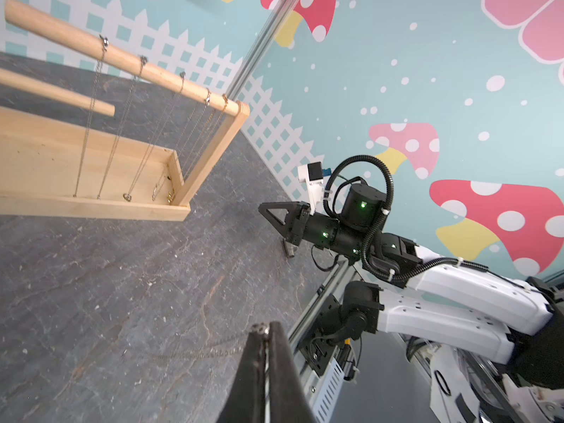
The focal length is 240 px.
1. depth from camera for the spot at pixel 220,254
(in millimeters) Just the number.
478
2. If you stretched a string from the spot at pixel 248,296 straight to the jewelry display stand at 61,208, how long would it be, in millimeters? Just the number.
333
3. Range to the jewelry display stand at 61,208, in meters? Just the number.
0.305
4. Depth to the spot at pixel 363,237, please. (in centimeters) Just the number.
41.8
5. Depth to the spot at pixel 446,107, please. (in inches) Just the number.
24.8
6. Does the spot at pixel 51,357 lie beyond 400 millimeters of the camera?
no
